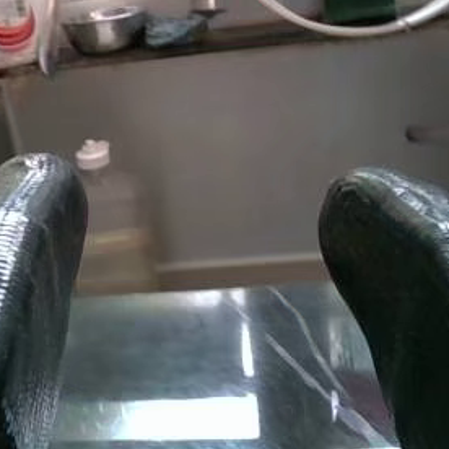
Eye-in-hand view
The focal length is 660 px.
1. Considering the gripper fingers open to 0.8 inches, is the smaller steel bowl located at (104,31) too wide to fit between them?
1: Yes
2: No
1: Yes
2. Assuming the camera doesn't move, which way should the smaller steel bowl located at (104,31) be pushed sideways so it sits in the horizontal centre of the image?
1: right
2: left
1: right
